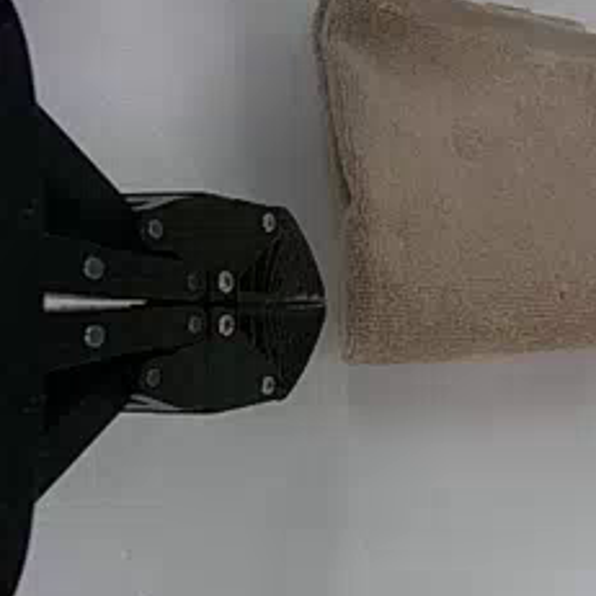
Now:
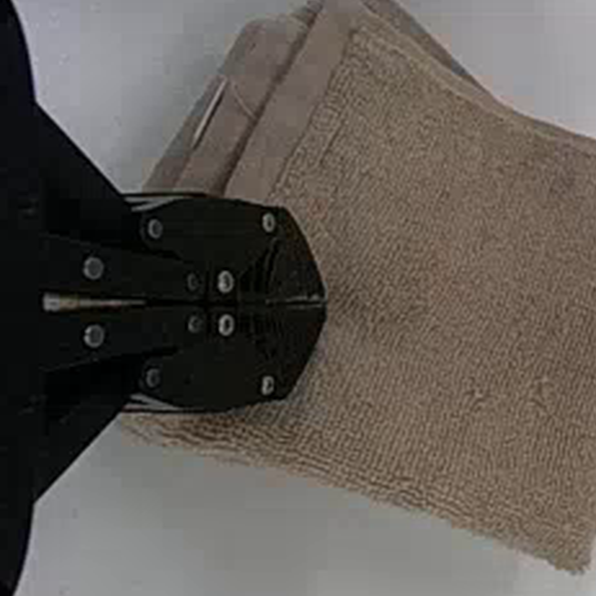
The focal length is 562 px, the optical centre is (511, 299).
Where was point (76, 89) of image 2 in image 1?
out of view
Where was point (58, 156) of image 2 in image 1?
on the gripper
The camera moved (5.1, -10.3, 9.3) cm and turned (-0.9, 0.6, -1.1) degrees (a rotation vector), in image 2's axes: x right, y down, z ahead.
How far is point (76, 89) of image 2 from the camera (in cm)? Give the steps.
Same point in image 1: out of view, so can't triangulate
Depth ≈ 20.5 cm
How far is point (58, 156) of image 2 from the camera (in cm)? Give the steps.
Same point in image 1: it moves with the camera, so can't triangulate
Depth ≈ 11.5 cm
